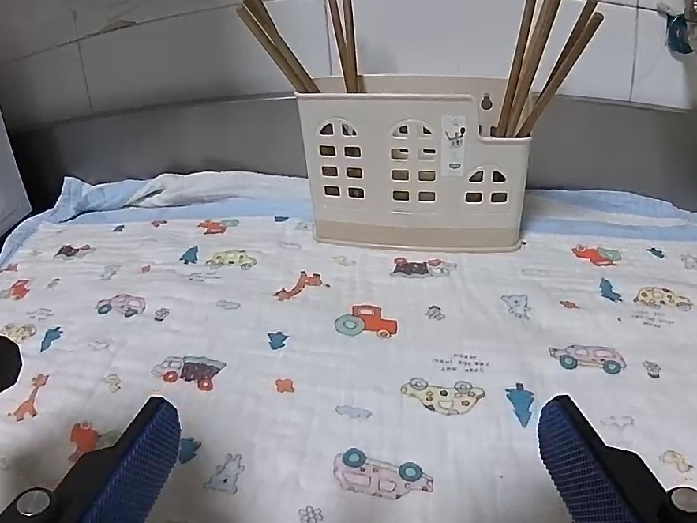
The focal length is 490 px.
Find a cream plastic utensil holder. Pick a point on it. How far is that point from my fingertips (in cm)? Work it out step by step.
Where the fingertips would meet: pixel (360, 404), depth ≈ 12.9 cm
Cream plastic utensil holder: pixel (402, 166), depth ≈ 39.5 cm
Ahead = object depth - fingertip depth = 39.5 - 12.9 = 26.6 cm
Right of the fingertips ≈ 3.8 cm
Down from the fingertips ≈ -12.3 cm
Total distance = √(ahead² + right² + down²) = √(26.6² + 3.8² + (-12.3)²) = 29.6 cm
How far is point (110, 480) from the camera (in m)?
0.079
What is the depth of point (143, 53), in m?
0.509
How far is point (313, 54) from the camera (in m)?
0.491
